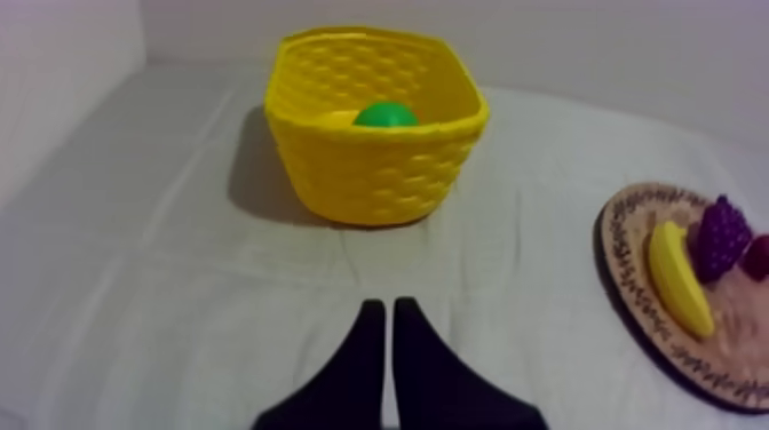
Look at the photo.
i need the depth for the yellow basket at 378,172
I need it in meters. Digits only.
0.35
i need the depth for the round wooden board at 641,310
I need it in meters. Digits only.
0.35
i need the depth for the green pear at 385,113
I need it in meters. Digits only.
0.43
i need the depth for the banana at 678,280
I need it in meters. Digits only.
0.35
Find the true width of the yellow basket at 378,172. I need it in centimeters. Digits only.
18
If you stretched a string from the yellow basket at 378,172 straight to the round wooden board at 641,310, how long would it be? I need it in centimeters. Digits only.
27
